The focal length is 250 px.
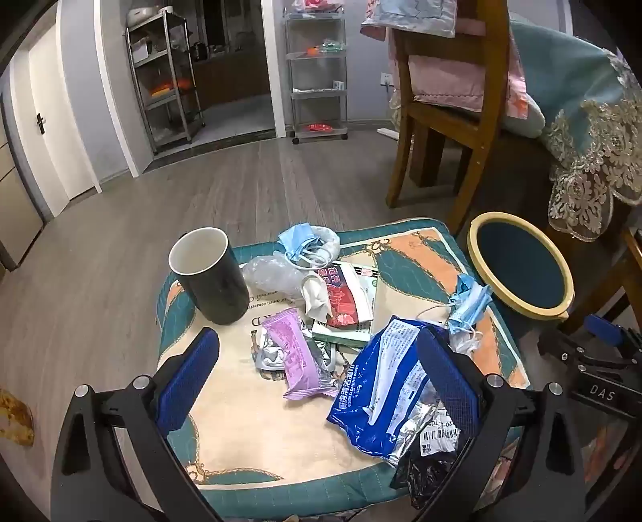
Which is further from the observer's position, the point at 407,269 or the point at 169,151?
the point at 169,151

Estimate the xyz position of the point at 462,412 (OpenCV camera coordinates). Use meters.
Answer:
(0.048, 0.050, 0.061)

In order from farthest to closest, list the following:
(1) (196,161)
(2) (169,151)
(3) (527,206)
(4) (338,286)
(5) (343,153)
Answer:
(2) (169,151)
(1) (196,161)
(5) (343,153)
(3) (527,206)
(4) (338,286)

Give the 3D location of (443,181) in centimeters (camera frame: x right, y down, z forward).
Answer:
(59.2, -38.7, 102.4)

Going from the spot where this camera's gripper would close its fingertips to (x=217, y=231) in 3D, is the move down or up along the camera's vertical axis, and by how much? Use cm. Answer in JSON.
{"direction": "up", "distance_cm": 7.4}

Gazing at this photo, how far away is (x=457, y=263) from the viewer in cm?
37.2

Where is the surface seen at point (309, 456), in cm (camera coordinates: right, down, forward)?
(-1.0, 21.2, 20.9)

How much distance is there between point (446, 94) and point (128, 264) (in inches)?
46.38

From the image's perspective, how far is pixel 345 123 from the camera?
1.406 meters

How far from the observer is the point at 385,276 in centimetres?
37.5

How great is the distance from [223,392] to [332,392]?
0.135 meters

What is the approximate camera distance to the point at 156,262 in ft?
2.488

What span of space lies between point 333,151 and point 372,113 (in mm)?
573

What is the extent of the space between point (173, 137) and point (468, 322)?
231.4 centimetres

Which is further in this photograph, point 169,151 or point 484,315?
point 169,151

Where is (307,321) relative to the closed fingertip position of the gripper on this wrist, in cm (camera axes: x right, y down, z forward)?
(-1.5, 4.6, 20.2)

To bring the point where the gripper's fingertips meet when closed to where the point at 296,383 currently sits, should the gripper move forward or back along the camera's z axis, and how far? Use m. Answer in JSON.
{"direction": "forward", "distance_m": 0.105}

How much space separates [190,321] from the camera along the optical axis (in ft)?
1.076

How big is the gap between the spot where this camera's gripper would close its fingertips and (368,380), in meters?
0.146

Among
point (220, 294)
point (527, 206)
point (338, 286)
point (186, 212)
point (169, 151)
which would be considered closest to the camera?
point (220, 294)

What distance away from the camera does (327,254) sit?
0.367 metres

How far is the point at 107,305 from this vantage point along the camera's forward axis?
24.71 inches

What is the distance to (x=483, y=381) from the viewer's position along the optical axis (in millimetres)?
62

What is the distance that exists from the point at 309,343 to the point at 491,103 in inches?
21.58

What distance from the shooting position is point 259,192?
1.006 metres

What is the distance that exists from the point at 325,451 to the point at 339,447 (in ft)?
0.051

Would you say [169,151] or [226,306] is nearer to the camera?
[226,306]
